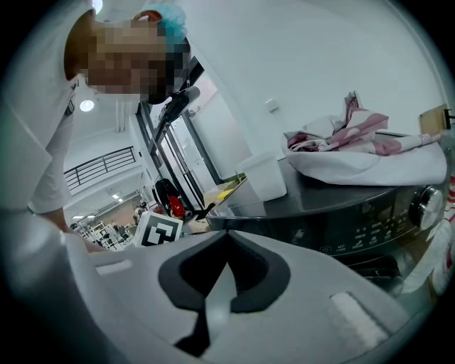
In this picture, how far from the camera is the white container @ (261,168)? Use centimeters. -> 17.4cm
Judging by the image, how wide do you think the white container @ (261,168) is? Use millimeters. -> 58mm
